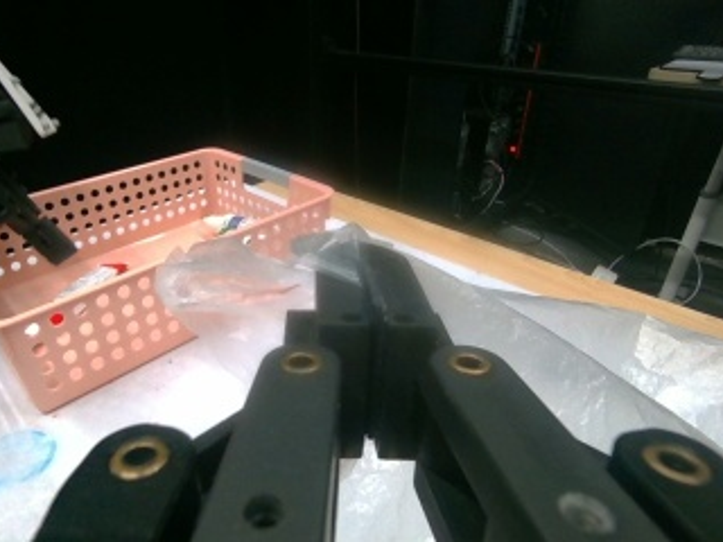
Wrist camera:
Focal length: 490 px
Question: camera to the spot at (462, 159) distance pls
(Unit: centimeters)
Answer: approx. 185 cm

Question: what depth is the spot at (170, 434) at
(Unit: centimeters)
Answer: approx. 6 cm

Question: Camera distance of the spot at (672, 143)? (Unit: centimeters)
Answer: approx. 148 cm

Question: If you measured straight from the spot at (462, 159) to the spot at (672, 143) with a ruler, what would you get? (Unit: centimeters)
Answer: approx. 64 cm

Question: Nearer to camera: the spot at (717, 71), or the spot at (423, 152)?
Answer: the spot at (717, 71)

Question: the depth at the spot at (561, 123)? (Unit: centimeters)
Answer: approx. 183 cm

